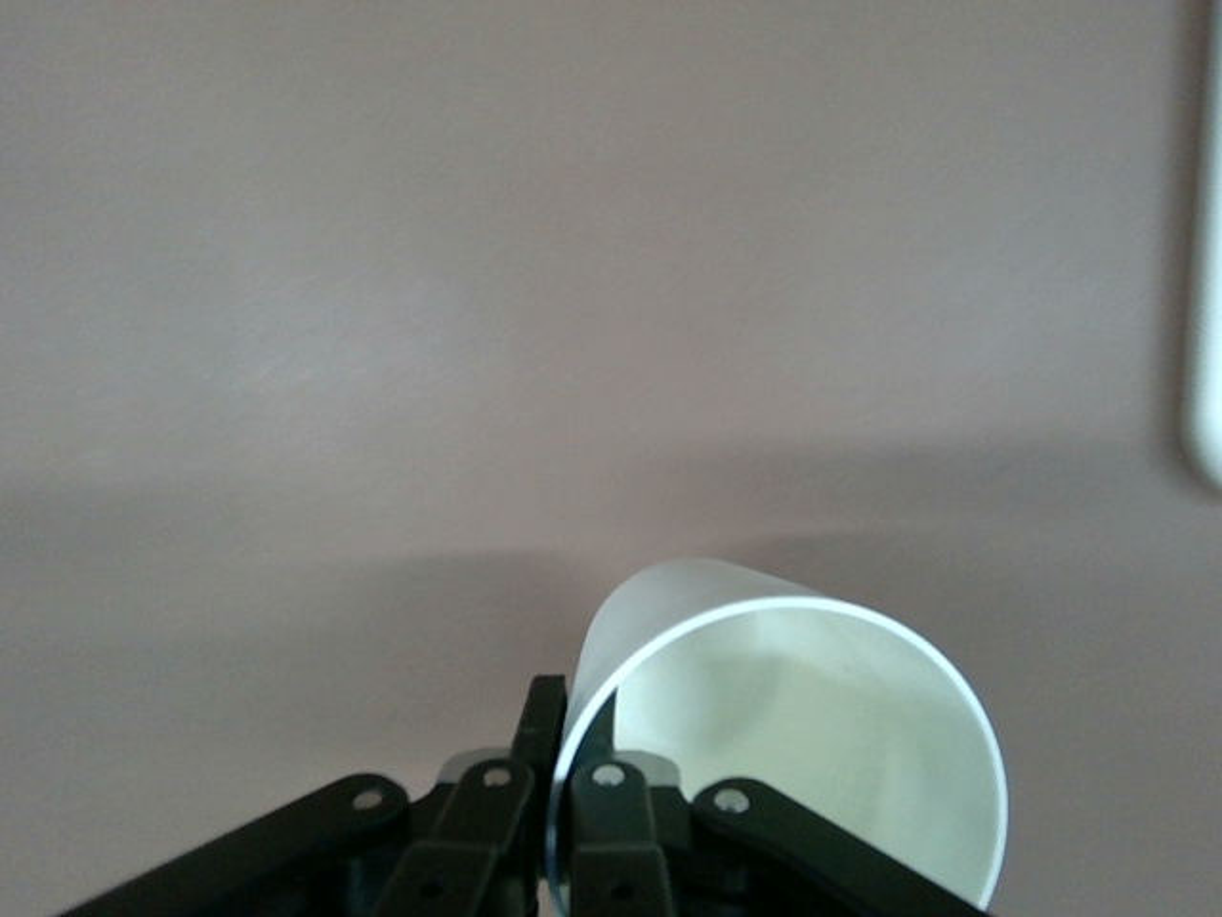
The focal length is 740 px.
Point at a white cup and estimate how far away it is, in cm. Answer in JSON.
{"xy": [739, 673], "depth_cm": 20.8}
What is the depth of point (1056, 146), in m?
0.276
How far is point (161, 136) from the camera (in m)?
0.267
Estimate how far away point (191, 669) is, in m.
0.282
